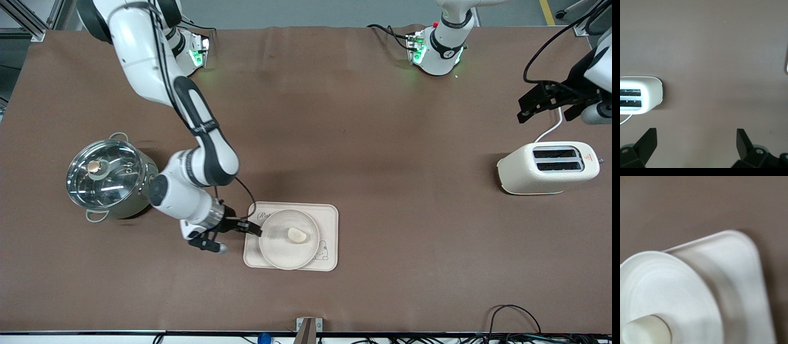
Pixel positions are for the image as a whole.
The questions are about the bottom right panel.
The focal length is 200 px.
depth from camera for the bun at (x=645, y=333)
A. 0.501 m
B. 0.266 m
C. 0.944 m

B.

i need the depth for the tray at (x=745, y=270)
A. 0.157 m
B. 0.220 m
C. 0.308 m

B.

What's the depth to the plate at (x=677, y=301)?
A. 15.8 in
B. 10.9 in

B.

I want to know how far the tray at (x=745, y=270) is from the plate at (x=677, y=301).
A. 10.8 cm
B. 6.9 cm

A.

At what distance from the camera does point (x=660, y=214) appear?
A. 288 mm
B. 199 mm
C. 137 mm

A.

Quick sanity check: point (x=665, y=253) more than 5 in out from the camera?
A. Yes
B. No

A.

